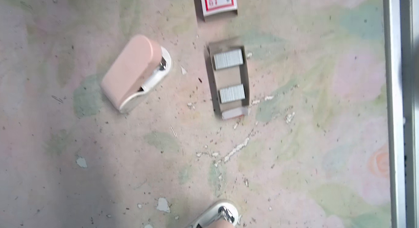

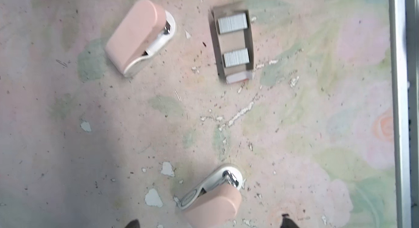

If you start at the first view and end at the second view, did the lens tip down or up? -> Down.
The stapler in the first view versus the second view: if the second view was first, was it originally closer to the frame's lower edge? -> No.
